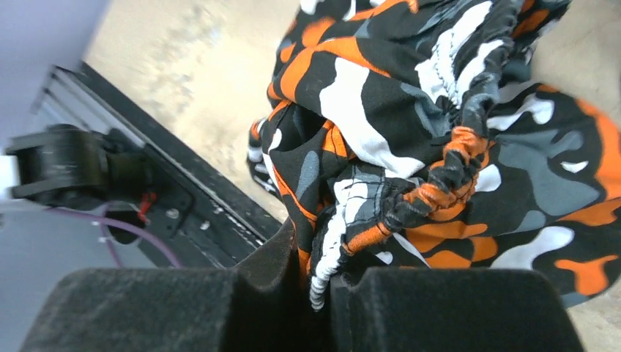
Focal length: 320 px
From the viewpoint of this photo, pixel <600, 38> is 27.9 cm away.
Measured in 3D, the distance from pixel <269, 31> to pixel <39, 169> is 30.0 cm.
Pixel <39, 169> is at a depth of 32.7 cm.
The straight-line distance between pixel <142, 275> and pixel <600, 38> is 39.0 cm.
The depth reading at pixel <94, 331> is 3.0 cm.
